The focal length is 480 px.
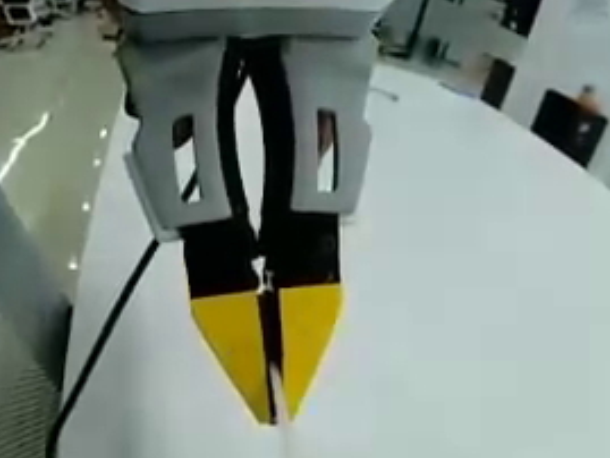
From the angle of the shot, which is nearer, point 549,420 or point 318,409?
point 318,409

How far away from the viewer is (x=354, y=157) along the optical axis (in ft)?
0.496

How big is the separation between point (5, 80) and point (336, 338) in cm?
397.5

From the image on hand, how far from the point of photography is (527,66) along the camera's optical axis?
2.621m

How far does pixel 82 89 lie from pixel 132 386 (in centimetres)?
347.1

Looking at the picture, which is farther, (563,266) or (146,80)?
(563,266)

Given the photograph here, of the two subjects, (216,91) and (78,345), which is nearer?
(216,91)

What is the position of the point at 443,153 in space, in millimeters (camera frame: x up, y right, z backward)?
(142, 244, -829)

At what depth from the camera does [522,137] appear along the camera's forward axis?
1.295 m

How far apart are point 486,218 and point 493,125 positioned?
78.1cm

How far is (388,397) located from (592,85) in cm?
269.5

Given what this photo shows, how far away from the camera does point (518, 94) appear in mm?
2691

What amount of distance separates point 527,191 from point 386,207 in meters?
0.395

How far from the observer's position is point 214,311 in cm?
14.9

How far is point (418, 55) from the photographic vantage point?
5421 millimetres

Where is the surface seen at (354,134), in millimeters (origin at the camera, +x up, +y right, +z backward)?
(30, 16, -150)

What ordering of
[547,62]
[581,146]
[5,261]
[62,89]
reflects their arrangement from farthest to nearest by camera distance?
[62,89]
[547,62]
[581,146]
[5,261]

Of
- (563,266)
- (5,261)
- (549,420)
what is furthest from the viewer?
(563,266)

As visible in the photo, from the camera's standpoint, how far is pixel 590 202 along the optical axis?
92.6 cm

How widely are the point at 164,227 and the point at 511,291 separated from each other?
1.354ft

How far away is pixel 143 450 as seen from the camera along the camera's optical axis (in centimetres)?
21.6

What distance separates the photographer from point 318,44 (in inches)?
5.65

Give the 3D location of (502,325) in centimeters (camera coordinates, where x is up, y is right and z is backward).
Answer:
(-8.2, 17.9, -40.1)
